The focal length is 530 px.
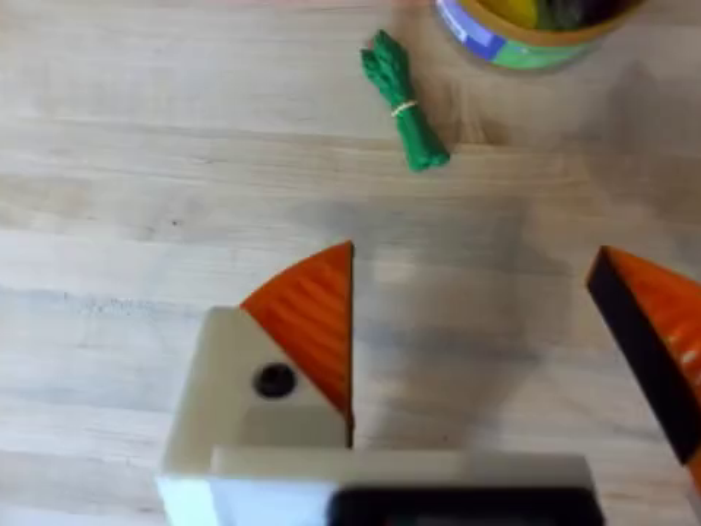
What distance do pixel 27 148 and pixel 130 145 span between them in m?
0.088

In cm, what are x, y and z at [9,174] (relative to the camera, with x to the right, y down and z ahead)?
(-28.3, -7.3, 43.7)

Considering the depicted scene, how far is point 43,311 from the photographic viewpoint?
0.423 metres

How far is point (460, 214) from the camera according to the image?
1.357 ft

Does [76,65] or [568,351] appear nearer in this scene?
[568,351]

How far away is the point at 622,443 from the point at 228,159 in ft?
1.224

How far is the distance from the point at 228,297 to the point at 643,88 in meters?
0.359

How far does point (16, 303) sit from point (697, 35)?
22.63 inches

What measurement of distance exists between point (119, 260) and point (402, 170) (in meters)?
0.238

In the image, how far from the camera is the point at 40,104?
1.460 ft

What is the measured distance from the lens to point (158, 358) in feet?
1.364

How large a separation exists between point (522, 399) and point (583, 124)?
21.5 cm

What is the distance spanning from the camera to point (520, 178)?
413 millimetres

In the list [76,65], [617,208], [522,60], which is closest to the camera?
[522,60]

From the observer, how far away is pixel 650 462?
395mm

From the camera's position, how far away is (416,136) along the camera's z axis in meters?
0.388

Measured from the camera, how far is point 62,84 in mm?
447

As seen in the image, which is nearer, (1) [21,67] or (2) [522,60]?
(2) [522,60]

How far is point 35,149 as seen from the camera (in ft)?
1.440

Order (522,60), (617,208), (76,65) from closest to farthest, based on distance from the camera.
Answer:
(522,60) → (617,208) → (76,65)

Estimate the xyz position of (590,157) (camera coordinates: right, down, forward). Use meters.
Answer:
(0.184, -0.081, 0.412)

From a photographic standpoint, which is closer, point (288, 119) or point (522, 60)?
point (522, 60)

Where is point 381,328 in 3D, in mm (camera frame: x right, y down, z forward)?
(24, 50, 410)
